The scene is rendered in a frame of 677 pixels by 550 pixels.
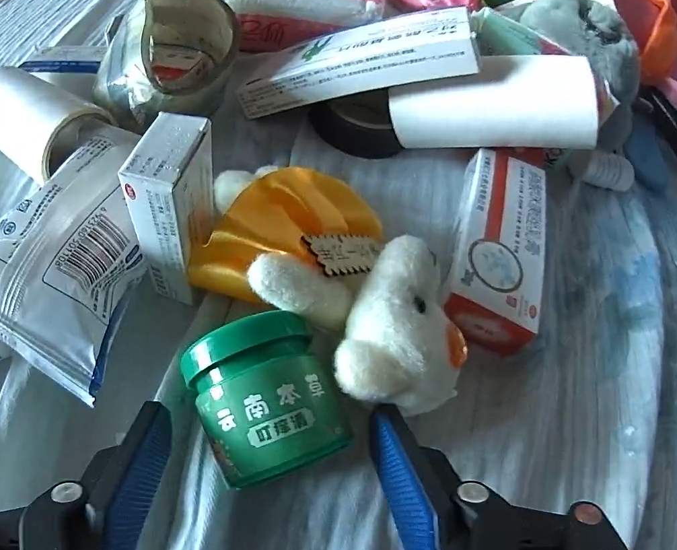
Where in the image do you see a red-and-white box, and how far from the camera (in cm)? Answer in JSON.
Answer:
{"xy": [501, 245], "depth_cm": 16.6}

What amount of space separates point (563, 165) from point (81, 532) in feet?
0.932

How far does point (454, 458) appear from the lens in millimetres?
136

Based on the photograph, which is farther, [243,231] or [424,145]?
[424,145]

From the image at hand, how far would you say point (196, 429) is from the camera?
0.123 metres

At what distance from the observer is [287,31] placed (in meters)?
0.230

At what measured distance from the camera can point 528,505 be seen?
131 mm

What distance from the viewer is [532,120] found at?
160 millimetres

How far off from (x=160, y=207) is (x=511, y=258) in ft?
0.442

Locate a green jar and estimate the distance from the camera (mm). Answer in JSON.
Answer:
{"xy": [270, 398], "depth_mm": 102}

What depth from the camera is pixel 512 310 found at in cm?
14.9

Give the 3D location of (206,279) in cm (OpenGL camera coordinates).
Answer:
(-4.1, -0.1, -12.4)

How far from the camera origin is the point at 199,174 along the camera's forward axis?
0.343 ft

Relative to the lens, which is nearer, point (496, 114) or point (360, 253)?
point (360, 253)

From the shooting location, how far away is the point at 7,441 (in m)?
0.095

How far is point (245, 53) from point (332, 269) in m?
0.198

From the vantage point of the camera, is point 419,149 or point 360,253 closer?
point 360,253

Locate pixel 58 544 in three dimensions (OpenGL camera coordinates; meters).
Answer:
(-0.046, -0.046, -0.048)

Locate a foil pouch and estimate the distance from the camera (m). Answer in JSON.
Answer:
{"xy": [44, 272], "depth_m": 0.104}

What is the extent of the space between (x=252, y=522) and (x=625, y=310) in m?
0.214

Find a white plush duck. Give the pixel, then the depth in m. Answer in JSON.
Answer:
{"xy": [397, 324], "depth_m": 0.113}
